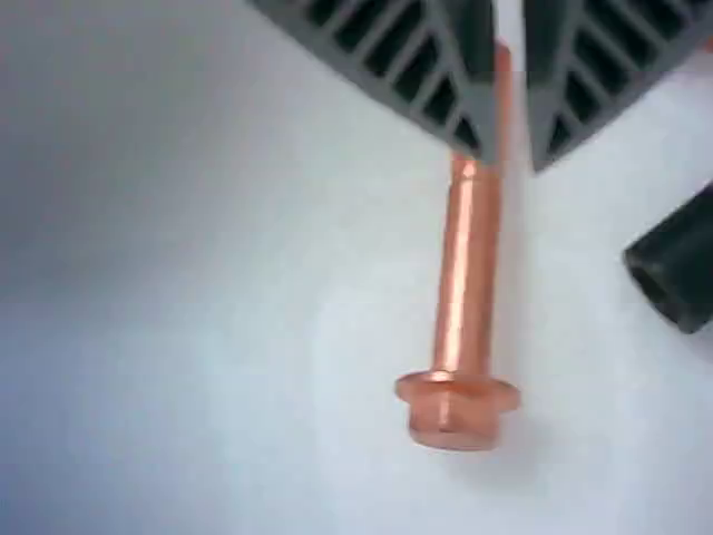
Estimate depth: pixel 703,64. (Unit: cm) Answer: Approximately 16.9 centimetres.
